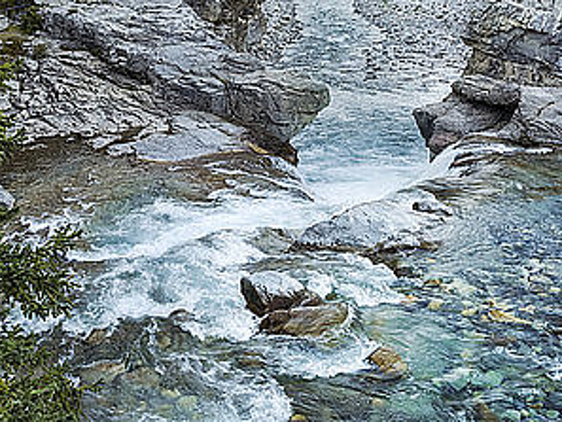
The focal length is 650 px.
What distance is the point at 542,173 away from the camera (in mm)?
14366

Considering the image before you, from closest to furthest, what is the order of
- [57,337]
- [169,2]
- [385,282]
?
[57,337], [385,282], [169,2]

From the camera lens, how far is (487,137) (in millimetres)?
17523

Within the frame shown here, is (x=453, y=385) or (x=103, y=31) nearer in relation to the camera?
(x=453, y=385)

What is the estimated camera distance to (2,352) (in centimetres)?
386

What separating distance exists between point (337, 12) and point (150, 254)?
31957mm

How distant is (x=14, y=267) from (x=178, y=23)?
661 inches

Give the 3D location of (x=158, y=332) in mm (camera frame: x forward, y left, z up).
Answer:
(7576, 1427, -1405)

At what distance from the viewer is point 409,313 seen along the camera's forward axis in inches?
315

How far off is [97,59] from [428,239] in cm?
1180

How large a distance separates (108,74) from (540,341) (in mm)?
14216

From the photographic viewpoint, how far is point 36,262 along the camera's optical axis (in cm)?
386

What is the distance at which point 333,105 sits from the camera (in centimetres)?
2343

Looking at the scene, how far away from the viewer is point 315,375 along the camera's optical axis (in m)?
6.64

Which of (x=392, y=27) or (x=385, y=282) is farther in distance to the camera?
(x=392, y=27)

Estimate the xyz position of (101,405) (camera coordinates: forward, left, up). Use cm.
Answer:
(612, 169, -183)

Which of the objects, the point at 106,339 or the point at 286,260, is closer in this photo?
the point at 106,339

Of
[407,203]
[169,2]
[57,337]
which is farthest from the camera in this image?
[169,2]

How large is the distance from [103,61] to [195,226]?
9101mm

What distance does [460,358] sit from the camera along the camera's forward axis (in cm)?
689

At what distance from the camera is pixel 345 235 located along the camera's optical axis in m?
10.4

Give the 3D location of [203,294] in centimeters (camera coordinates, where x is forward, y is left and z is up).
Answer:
(847, 101, -108)

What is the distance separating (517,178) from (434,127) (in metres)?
5.60
